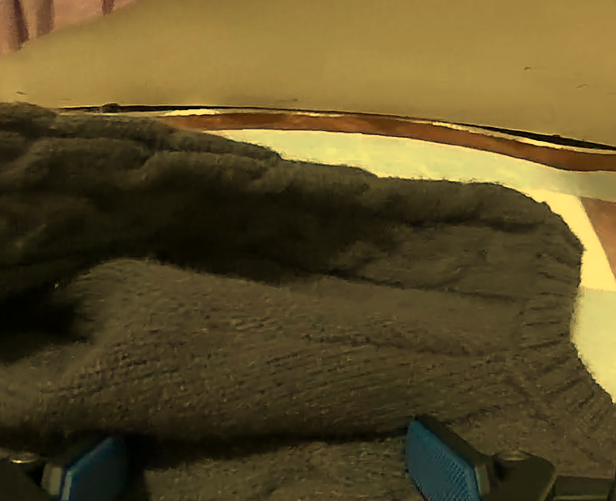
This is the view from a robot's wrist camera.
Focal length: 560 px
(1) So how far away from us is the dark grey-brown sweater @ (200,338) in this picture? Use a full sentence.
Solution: The dark grey-brown sweater @ (200,338) is at a depth of 0.12 m.
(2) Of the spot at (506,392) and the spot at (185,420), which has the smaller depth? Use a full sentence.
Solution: Of the two, the spot at (506,392) and the spot at (185,420), the one nearest the camera is the spot at (185,420).
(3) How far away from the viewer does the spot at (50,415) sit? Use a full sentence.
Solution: The camera sees the spot at (50,415) at a depth of 0.11 m.
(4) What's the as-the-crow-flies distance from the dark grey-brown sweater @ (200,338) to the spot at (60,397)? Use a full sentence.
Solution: From the dark grey-brown sweater @ (200,338) to the spot at (60,397) it is 0.03 m.
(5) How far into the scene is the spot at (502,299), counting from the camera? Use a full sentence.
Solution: The z-distance from the camera to the spot at (502,299) is 0.16 m.
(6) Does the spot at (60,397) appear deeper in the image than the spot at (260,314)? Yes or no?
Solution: no
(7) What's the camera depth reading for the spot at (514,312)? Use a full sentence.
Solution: The distance between the lens and the spot at (514,312) is 0.16 m.
